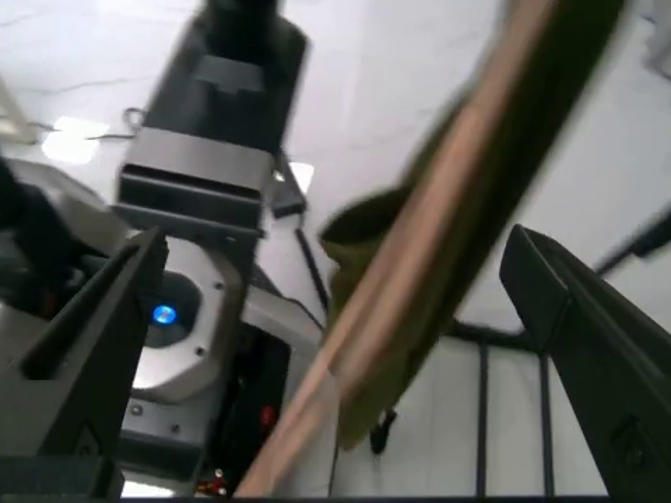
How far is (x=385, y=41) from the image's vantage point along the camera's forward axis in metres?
1.725

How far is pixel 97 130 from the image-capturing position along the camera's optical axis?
4.469 ft

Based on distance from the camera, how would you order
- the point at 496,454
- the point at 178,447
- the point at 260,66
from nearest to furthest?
1. the point at 178,447
2. the point at 260,66
3. the point at 496,454

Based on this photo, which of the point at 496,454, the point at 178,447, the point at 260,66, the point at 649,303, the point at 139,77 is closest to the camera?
the point at 178,447

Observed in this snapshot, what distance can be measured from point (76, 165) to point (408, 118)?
1059 mm

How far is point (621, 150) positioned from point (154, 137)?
1583 mm

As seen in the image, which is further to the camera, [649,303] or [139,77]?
[139,77]

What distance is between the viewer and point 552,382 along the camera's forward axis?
1.118 meters

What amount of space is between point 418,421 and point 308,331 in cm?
38.7

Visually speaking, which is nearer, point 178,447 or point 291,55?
point 178,447

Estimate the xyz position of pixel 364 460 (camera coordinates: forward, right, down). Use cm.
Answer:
(98.9, 6.2, 45.3)

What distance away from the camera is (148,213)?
43.9cm

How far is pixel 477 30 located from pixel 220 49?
63.99 inches

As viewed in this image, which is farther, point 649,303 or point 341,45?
point 341,45

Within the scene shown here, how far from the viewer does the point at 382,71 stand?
1635mm

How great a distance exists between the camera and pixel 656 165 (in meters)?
1.531

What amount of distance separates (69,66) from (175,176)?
1402 millimetres

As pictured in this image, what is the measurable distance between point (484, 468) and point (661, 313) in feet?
2.186

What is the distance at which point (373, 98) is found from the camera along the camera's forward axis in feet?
5.125

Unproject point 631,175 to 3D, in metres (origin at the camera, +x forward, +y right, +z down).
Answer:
(1.498, 0.935, -0.242)

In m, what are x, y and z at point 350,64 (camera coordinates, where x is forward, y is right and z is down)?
(1.632, 0.051, -0.670)

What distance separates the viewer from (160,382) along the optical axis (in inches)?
13.82

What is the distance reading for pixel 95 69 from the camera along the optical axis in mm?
1487
